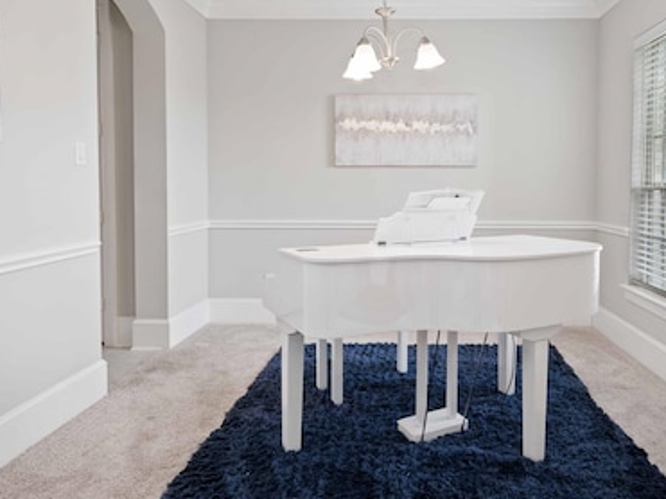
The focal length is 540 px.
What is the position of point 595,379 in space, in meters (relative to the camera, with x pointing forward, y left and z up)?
(3.10, -1.55, -0.76)

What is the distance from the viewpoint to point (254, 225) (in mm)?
4595

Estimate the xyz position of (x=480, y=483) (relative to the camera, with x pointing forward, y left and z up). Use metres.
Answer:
(2.06, -0.56, -0.88)

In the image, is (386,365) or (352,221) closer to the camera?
(386,365)

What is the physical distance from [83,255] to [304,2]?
8.47ft

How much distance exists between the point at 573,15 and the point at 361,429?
11.6ft

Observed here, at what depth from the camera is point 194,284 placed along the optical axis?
442cm

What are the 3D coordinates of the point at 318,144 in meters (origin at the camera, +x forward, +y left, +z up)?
(4.44, 0.10, 0.87)

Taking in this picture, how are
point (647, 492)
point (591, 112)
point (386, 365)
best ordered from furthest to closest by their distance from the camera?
point (591, 112)
point (386, 365)
point (647, 492)

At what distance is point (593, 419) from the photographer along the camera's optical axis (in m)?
2.53

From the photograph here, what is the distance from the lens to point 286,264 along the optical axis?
2.15 m

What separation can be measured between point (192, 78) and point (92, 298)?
1.99 meters

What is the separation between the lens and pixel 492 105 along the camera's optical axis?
4.21 metres

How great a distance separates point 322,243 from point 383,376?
1613 millimetres

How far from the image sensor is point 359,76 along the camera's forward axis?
2.47 metres

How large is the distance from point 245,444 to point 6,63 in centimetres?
187

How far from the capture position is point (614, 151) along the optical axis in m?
3.79

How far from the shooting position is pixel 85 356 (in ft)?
9.87

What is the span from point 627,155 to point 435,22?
5.96ft

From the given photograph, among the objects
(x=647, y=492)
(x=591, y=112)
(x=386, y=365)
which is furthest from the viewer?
(x=591, y=112)

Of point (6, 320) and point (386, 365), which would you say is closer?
point (6, 320)

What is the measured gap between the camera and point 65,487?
2.26 meters

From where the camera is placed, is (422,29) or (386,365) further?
(422,29)
